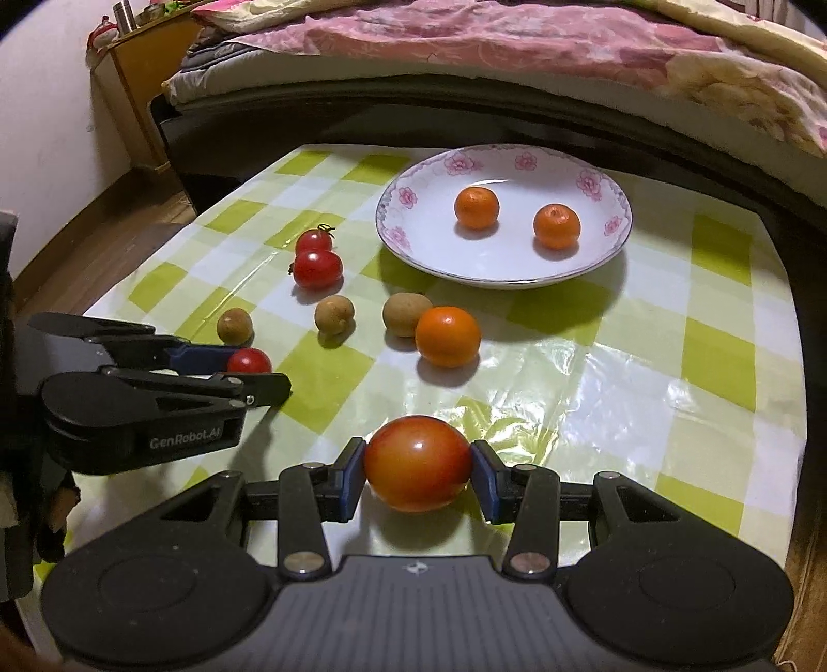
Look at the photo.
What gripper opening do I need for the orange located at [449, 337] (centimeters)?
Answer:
3.5 centimeters
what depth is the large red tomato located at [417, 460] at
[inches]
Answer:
4.8 inches
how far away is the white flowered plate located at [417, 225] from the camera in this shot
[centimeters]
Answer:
27.9 centimeters
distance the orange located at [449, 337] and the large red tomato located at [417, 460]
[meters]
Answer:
0.089 meters
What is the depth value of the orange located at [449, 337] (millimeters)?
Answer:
197 millimeters
